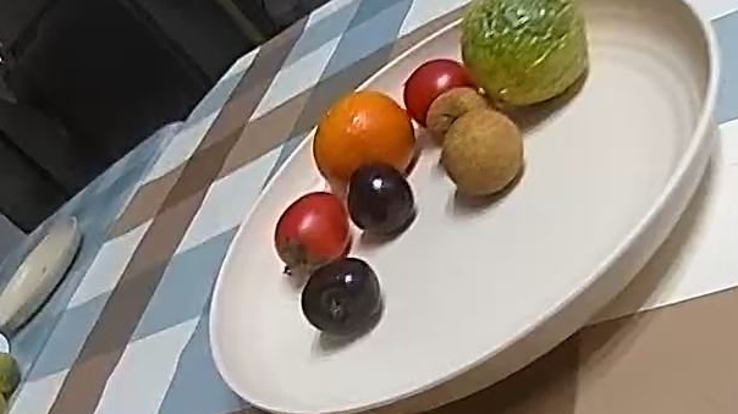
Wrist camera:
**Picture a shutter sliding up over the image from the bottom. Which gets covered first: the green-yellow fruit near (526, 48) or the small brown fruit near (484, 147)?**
The small brown fruit

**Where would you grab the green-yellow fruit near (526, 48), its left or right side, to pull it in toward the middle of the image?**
Left

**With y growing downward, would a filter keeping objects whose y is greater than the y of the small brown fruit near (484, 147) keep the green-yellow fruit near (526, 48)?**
No

